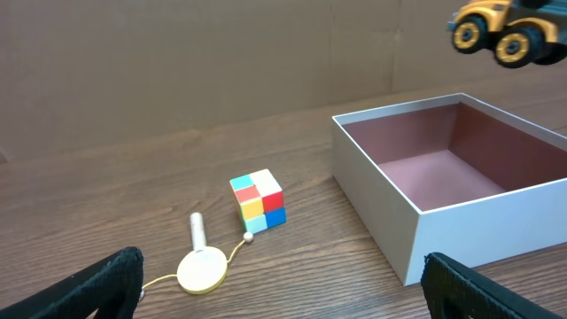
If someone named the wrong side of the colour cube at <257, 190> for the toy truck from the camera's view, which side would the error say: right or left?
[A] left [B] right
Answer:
A
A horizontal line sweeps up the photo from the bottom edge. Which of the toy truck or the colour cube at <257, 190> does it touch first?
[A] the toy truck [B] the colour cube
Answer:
B
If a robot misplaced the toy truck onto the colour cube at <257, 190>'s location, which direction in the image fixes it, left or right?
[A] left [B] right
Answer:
B
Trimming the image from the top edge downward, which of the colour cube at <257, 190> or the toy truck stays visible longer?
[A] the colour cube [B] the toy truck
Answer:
A
